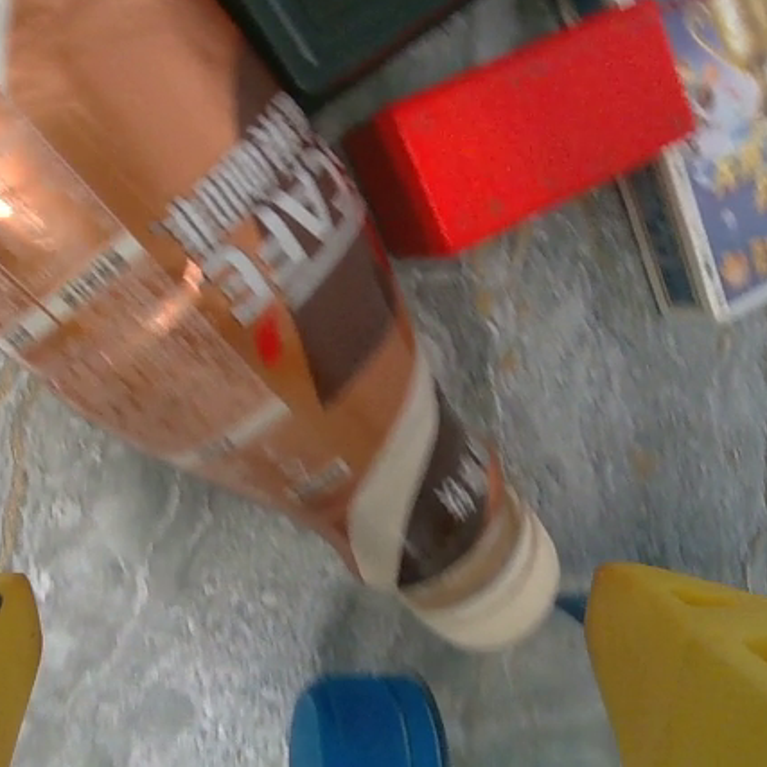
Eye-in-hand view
[request] How much farther forward along the gripper's pointing direction is the blue cap at pixel (358, 721) than the fingertips, in inches?
[reply] In the gripper's forward direction, the gap from the tips to the blue cap at pixel (358, 721) measures 0.7 inches.
[request] Please check if the fingers are aligned to the blue cap at pixel (358, 721) within 0.9 inches.
[reply] No
